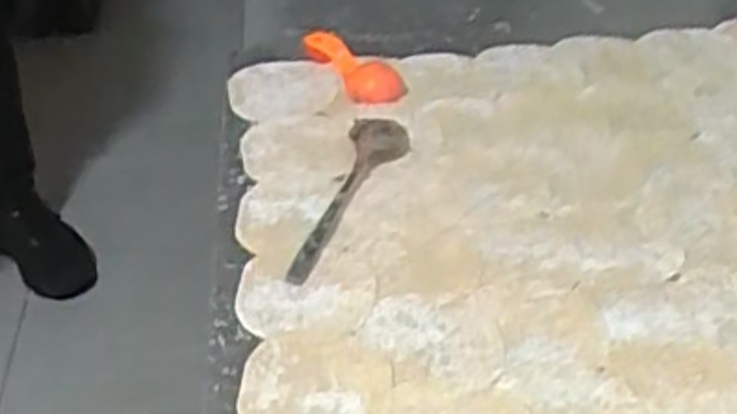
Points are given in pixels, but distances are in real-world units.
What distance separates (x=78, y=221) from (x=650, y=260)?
170.2 cm

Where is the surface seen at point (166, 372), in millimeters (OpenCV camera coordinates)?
(-329, 268, 1670)

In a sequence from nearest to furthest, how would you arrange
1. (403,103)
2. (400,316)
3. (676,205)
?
(400,316) < (676,205) < (403,103)

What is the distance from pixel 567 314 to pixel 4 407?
1.224 meters

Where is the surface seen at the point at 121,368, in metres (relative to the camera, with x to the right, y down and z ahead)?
(-0.409, 0.267, 1.700)

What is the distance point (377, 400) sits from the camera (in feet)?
1.864

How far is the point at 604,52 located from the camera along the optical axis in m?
0.793

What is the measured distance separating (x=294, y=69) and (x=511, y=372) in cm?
31.8

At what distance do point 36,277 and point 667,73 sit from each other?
133.9 centimetres

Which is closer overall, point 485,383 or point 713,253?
point 485,383

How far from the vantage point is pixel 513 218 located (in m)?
0.678

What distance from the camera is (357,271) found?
64.6 cm

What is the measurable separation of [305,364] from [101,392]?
115.5cm

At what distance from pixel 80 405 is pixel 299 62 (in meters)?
1.013

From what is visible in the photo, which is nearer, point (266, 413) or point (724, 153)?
point (266, 413)

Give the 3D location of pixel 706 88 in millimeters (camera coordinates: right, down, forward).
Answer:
(249, -88, 776)

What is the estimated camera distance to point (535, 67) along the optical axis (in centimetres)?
78.0

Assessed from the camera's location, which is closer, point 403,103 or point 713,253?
point 713,253

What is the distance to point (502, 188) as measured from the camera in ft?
2.303

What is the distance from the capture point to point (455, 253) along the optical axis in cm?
66.2

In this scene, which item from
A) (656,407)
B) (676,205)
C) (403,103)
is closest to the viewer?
(656,407)

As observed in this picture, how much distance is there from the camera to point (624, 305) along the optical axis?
614 mm

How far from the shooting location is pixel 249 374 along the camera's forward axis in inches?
22.88
